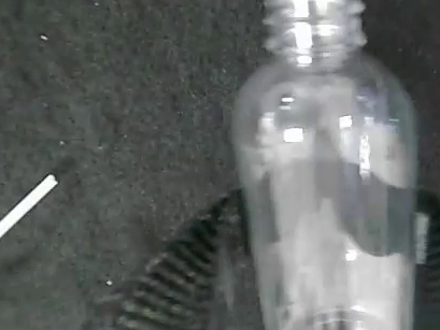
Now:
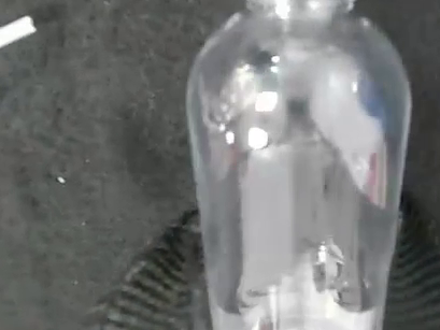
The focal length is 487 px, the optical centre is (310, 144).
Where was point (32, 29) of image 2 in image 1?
[56, 182]
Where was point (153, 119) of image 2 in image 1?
[158, 217]
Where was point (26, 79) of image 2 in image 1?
[63, 217]
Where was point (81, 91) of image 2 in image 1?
[103, 214]
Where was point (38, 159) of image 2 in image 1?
[89, 273]
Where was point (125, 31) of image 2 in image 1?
[118, 162]
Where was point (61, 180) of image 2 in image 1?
[110, 283]
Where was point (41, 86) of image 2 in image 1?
[75, 219]
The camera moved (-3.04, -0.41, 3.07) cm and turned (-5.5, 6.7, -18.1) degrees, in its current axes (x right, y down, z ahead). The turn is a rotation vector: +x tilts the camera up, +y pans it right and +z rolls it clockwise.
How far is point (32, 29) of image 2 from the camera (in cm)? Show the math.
Match in image 1: (56, 182)
Lens distortion: small
With the camera's turn undone = (56, 182) rotated by (5.5, -6.7, 18.1) degrees = (-14, 40)
Shift in x = -14 - 32 = -46 px
Pixels from centre = -14 - 310 = -324 px
Depth = (focal length * move right - pixels from centre * move ahead) / shift = (487 * (-3.04) - (-324) * 3.07) / (-46) = (-1480.48 - (-994.68)) / (-46) = -485.8 / (-46) = 10.6 cm
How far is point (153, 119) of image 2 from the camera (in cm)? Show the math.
Match in image 1: (158, 217)
Lens distortion: small
With the camera's turn undone = (158, 217) rotated by (5.5, -6.7, 18.1) degrees = (86, 111)
Shift in x = 86 - 153 = -67 px
Pixels from centre = 86 - 310 = -224 px
Depth = (focal length * move right - pixels from centre * move ahead) / shift = (487 * (-3.04) - (-224) * 3.07) / (-67) = (-1480.48 - (-687.68)) / (-67) = -792.8 / (-67) = 11.8 cm
